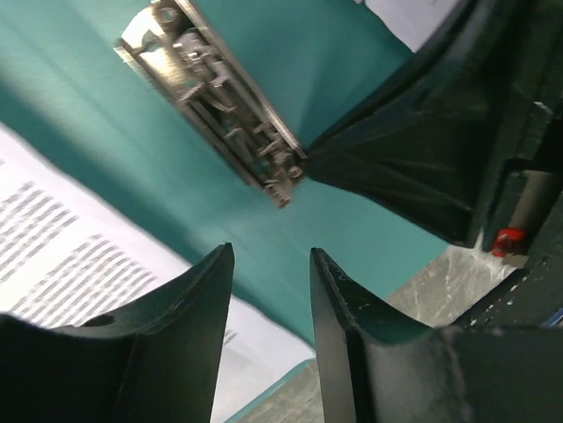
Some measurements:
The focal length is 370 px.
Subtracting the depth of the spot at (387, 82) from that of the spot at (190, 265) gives five centimetres.
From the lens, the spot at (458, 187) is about thirteen centimetres away.
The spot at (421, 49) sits thirteen centimetres from the camera.
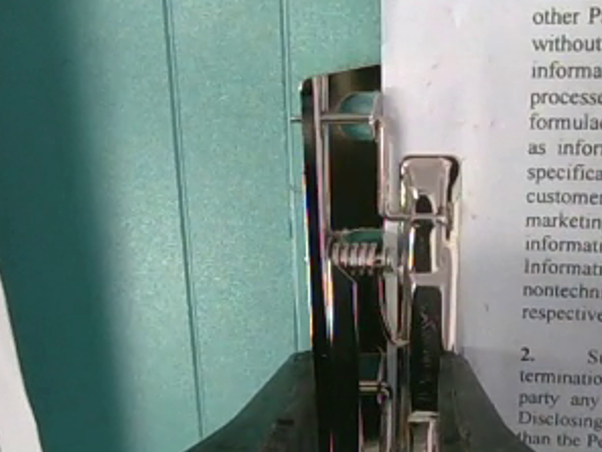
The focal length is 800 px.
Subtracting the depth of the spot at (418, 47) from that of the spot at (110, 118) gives two centimetres.
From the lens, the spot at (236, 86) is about fifteen centimetres away.
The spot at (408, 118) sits fourteen centimetres from the camera.
